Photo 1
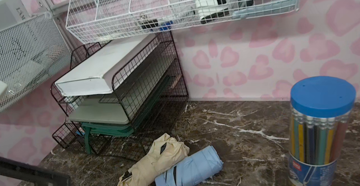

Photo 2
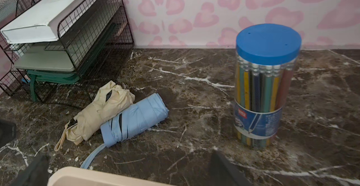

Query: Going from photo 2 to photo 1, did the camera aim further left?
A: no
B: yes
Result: B
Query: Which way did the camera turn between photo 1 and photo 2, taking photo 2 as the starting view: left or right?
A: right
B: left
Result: B
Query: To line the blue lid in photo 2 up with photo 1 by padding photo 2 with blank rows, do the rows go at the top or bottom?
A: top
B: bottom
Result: A
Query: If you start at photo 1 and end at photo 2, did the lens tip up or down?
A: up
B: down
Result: B
